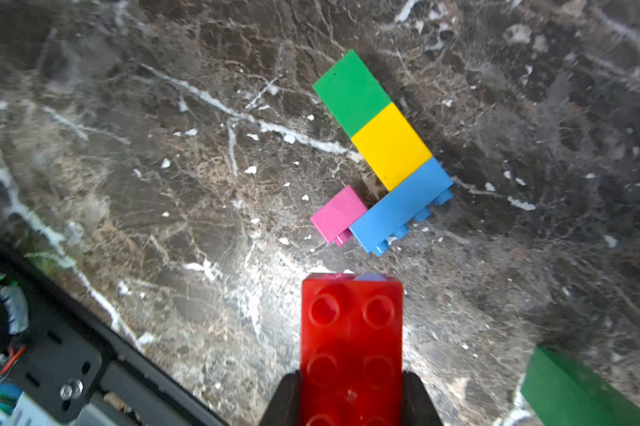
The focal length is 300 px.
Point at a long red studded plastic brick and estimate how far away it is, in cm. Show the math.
Location: (352, 319)
Edges: (301, 374), (401, 376)
Apparent size = √((401 − 301)² + (376 − 374)²) = 100 px
Real size ≈ 2.8 cm
Depth = focal length × real size / apparent size = 300 × 2.8 / 100 = 8.4 cm
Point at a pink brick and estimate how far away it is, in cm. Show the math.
Location: (346, 208)
Edges: (322, 235), (360, 200)
Apparent size = √((360 − 322)² + (235 − 200)²) = 52 px
Real size ≈ 3.1 cm
Depth = focal length × real size / apparent size = 300 × 3.1 / 52 = 17.9 cm
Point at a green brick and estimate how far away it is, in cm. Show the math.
Location: (348, 89)
Edges: (331, 68), (371, 119)
Apparent size = √((371 − 331)² + (119 − 68)²) = 65 px
Real size ≈ 3.7 cm
Depth = focal length × real size / apparent size = 300 × 3.7 / 65 = 17.1 cm
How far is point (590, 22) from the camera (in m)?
0.189
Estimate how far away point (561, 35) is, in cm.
19.1
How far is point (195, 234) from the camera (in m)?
0.229
